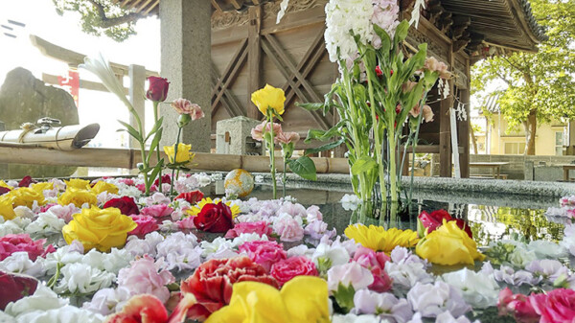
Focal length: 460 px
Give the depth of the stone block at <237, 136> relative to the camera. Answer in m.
3.331
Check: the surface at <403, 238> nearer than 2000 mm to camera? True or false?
true
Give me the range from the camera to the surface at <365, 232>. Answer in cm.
106.4
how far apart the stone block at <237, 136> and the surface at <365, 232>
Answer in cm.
235.7
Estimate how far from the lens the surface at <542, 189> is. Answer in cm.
211.1
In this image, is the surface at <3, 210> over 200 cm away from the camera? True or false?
false
